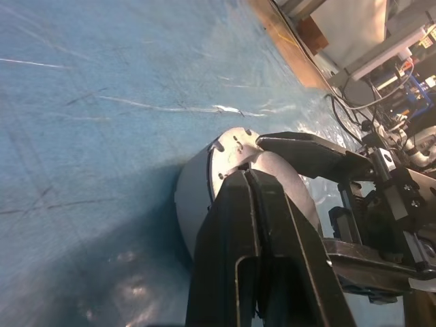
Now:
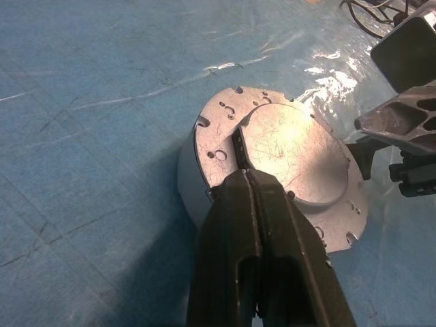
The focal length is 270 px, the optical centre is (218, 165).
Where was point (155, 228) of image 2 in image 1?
[144, 227]
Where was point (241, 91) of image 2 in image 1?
[250, 134]
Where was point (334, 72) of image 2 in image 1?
hidden
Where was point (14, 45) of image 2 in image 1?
[65, 25]
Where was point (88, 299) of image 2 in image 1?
[68, 273]
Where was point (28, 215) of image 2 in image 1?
[35, 175]
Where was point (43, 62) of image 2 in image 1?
[85, 47]
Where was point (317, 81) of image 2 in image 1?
hidden
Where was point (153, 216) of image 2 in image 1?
[145, 215]
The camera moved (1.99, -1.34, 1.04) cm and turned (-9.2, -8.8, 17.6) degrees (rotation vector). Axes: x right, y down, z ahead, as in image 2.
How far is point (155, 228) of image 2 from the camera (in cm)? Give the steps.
In image 1: (144, 227)
Lens distortion: small
Without the rotation = (144, 227) rotated by (9.2, 8.8, -17.6) degrees = (202, 194)
Shift in x = 202 - 155 = 47 px
Pixels from centre = 202 - 218 = -16 px
Depth = (focal length · move right - pixels from centre · move ahead) / shift = (270 · 1.99 - (-16) · 1.04) / 47 = (537.3 - (-16.64)) / 47 = 553.94 / 47 = 11.8 cm
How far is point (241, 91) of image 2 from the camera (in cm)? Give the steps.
In image 1: (250, 134)
Lens distortion: small
Without the rotation = (250, 134) rotated by (9.2, 8.8, -17.6) degrees = (276, 72)
Shift in x = 276 - 241 = 35 px
Pixels from centre = 276 - 218 = 58 px
Depth = (focal length · move right - pixels from centre · move ahead) / shift = (270 · 1.99 - 58 · 1.04) / 35 = (537.3 - 60.32) / 35 = 476.98 / 35 = 13.6 cm
